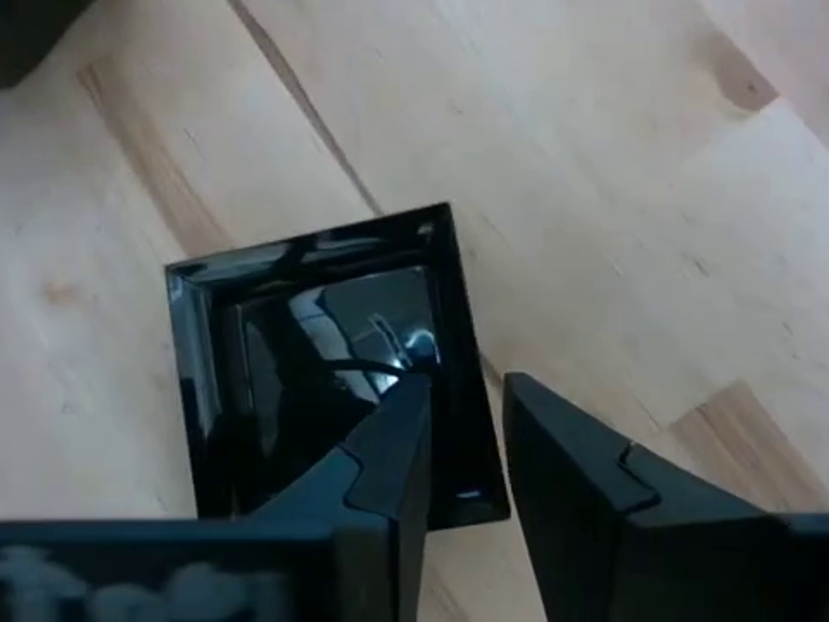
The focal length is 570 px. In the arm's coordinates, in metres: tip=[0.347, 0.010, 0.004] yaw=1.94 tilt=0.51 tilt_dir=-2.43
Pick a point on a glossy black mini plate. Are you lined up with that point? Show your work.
Glossy black mini plate: pixel (315, 313)
Going straight down, the gripper lands at: (481, 404)
Error right in the image ≈ -0.036 m
Error up in the image ≈ 0.019 m
Image right, in the arm's axes = (cos(yaw), sin(yaw)) = (cos(1.94), sin(1.94)) = (-0.361, 0.933)
Image up, in the arm's axes = (-sin(yaw), cos(yaw)) = (-0.933, -0.361)
Move = error right * image right + error up * image up = -0.036 * (-0.361, 0.933) + 0.019 * (-0.933, -0.361) = (-0.005, -0.040) m
New position = tip + move = (0.347, 0.010) + (-0.005, -0.040) = (0.342, -0.030) m
Length of the move = sqrt((-0.005)^2 + (-0.040)^2) = 0.040 m
Lined up (within 0.02 m)? 0.040 >= 0.02, so no
